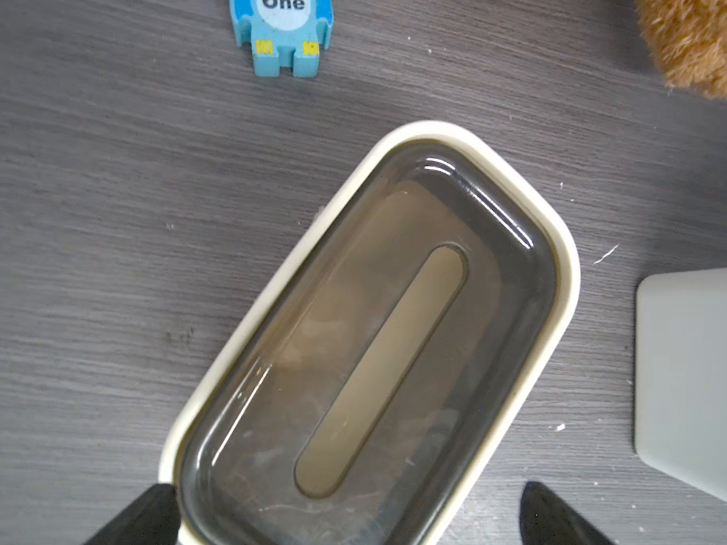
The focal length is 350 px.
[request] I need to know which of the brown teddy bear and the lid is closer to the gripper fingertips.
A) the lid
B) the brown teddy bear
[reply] A
